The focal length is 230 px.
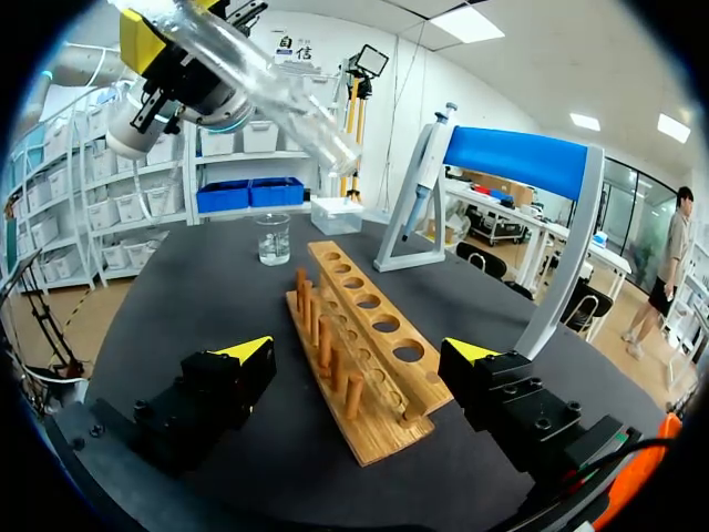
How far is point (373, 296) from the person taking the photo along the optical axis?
203mm

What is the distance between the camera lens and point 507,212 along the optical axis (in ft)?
5.023

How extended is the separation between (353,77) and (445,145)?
161.5 cm

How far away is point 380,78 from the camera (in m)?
2.048

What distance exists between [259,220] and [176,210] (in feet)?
5.505

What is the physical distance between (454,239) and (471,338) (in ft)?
7.286

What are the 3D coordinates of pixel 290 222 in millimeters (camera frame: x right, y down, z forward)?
(-194, -104, 639)

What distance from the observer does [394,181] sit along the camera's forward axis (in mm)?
2719

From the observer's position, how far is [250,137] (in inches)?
53.64

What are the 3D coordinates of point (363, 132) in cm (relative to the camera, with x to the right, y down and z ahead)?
(4.9, -136.3, 226.9)

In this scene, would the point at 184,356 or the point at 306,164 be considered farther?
the point at 306,164

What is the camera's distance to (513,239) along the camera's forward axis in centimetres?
328.5

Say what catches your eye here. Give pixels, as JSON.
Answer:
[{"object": "glass beaker", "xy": [274, 238]}, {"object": "rack", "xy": [361, 343]}]

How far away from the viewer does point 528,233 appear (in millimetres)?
3307

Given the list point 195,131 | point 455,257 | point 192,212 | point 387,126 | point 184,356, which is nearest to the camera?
point 184,356

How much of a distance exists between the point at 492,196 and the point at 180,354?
2.240 meters

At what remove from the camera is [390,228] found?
40.6cm

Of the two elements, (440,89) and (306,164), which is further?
(440,89)
